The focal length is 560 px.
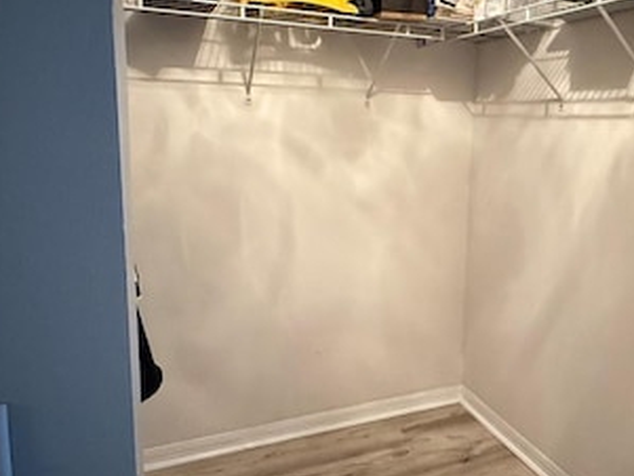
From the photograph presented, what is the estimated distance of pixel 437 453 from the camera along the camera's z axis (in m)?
2.41

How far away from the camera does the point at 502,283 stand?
7.90 feet

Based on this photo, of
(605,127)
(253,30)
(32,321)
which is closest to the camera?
(32,321)

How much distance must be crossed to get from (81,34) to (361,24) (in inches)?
68.6

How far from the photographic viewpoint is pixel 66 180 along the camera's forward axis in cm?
53

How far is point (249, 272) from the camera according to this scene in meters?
2.42

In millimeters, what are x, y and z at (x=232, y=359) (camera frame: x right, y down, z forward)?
(-324, 498, 2479)

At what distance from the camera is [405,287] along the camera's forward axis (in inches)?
103

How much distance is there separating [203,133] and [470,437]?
5.74 ft

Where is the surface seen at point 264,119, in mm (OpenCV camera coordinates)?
(-191, -490, 2300)

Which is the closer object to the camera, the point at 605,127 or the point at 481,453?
the point at 605,127

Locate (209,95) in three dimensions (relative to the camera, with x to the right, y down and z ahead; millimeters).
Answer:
(-392, -560, 2231)

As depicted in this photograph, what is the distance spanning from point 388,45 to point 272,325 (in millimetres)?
1305

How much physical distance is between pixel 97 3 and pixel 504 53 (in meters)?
2.12

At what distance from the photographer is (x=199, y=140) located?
225 cm

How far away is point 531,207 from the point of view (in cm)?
217

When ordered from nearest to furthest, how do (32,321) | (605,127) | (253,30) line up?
(32,321), (605,127), (253,30)

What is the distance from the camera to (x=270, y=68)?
2.26 m

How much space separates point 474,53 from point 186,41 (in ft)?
4.09

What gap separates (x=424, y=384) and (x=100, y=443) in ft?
7.72

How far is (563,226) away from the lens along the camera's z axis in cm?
201

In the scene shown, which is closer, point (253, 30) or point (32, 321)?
point (32, 321)

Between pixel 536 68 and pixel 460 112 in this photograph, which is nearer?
pixel 536 68
